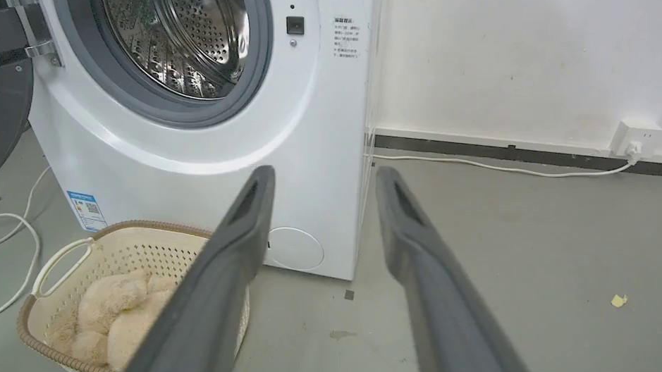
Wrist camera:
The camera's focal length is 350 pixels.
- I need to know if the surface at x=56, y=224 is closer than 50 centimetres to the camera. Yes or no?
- no
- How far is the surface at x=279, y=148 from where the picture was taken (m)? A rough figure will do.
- approx. 0.51 metres
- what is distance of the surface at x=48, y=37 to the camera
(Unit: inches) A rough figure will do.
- approx. 20 inches
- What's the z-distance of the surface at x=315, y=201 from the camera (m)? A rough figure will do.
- approx. 0.57 metres
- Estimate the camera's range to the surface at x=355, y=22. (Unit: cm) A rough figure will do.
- approx. 39 centimetres
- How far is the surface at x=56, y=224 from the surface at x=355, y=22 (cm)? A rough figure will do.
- approx. 86 centimetres
